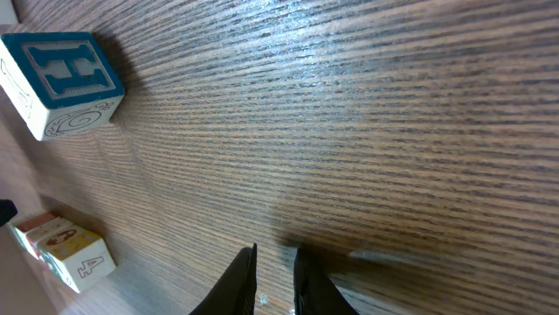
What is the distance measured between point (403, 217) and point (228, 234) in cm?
7.1

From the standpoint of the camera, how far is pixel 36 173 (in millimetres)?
249

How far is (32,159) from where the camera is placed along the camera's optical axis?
0.239 meters

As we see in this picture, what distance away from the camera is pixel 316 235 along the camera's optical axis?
0.089 metres

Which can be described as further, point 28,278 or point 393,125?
point 28,278

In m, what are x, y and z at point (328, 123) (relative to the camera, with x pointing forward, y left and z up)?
(0.072, -0.013, 0.008)

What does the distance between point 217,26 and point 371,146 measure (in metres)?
0.053

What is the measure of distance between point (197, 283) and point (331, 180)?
0.363 feet

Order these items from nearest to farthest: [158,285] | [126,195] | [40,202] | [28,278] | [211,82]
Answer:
1. [211,82]
2. [126,195]
3. [158,285]
4. [40,202]
5. [28,278]

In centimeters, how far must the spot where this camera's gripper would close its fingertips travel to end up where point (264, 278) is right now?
2.5

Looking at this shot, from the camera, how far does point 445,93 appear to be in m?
0.055

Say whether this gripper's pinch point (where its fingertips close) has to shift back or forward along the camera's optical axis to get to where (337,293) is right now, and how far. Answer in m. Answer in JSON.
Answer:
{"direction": "back", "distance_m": 0.031}

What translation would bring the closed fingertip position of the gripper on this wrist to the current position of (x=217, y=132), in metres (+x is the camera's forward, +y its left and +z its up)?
(0.001, 0.020, 0.043)

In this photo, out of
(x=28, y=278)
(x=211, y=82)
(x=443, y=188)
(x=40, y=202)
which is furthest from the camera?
(x=28, y=278)

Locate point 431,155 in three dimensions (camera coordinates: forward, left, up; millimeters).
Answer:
(61, -33, 0)

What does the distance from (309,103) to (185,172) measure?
6.7 cm

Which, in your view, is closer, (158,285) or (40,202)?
(158,285)

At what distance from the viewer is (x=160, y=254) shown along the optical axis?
16.3cm

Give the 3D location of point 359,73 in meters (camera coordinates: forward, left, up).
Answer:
(0.063, -0.018, 0.018)

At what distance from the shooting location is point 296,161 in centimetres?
8.2

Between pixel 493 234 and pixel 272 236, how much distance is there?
0.064 m

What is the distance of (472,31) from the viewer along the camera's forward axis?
0.049 metres

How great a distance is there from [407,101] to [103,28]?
114 mm

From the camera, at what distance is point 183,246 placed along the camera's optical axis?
0.143 metres

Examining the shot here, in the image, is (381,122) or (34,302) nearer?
(381,122)

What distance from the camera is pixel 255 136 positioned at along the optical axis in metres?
0.087

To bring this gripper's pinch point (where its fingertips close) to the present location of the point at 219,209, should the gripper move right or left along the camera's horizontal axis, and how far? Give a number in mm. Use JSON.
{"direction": "left", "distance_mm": 23}
